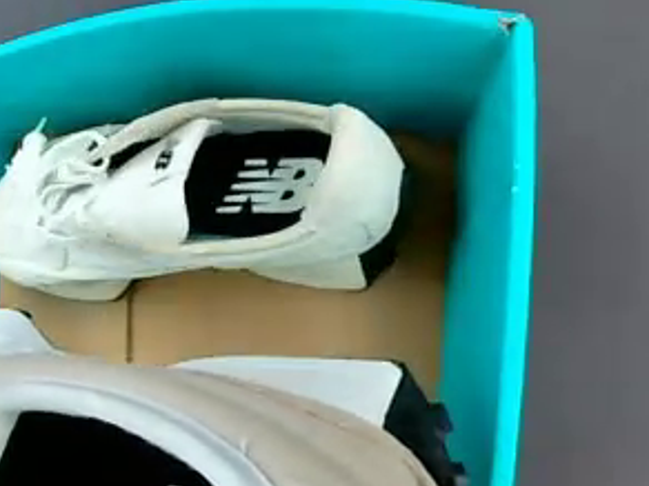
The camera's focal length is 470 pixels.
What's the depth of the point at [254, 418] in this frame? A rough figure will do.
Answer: 3in from the camera.
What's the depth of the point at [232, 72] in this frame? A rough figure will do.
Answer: 9in from the camera.
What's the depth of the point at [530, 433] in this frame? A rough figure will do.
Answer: 10in from the camera.
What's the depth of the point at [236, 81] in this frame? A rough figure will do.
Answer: 9in from the camera.
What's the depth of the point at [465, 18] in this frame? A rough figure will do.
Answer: 6in from the camera.
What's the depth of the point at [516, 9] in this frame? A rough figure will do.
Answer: 12in from the camera.
